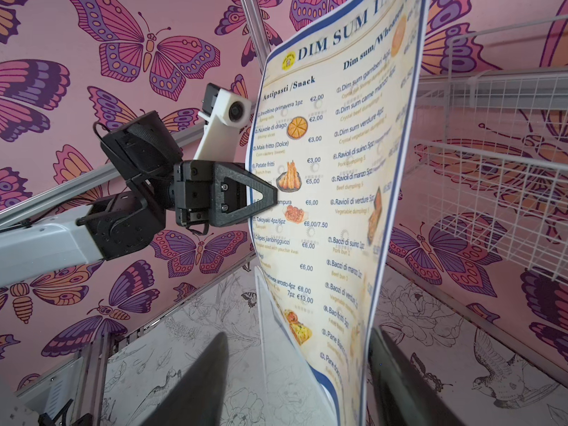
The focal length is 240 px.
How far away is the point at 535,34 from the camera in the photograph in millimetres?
226

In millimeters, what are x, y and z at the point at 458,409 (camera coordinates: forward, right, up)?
(359, 273, -284)

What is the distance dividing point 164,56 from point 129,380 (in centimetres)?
72.7

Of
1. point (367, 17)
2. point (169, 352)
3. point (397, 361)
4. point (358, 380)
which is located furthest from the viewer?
point (169, 352)

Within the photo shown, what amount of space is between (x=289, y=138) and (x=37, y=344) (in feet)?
2.883

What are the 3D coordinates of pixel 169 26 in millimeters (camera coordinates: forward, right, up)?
(572, -264, 406)

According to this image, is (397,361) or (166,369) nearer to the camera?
(397,361)

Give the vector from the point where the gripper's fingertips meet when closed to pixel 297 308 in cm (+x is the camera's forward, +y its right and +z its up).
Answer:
(10.9, 0.5, -2.6)

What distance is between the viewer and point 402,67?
0.121m

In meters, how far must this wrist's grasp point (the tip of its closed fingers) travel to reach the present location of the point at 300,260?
0.110

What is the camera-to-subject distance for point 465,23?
10.68 inches

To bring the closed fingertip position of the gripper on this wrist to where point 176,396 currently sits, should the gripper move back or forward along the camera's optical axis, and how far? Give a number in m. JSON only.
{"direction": "back", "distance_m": 0.028}

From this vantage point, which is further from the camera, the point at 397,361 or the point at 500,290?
the point at 500,290

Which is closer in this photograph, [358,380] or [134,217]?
[358,380]

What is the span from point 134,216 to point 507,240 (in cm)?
52.6

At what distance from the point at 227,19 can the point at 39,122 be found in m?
0.470

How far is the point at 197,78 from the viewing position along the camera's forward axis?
24.85 inches

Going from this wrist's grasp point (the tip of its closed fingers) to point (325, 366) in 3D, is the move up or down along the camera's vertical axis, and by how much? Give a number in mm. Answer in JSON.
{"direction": "down", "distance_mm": 58}

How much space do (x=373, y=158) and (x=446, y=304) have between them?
1.624ft

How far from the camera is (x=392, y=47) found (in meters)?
0.140

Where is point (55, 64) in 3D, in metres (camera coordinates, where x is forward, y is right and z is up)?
(0.517, -0.463, 0.283)

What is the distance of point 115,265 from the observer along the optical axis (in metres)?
0.697

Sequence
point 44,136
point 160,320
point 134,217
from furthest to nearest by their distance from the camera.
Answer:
point 160,320, point 44,136, point 134,217

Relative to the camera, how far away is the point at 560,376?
34.8cm

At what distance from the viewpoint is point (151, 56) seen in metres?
0.576

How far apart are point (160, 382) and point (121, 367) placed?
0.146 meters

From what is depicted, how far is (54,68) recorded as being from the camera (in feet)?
1.697
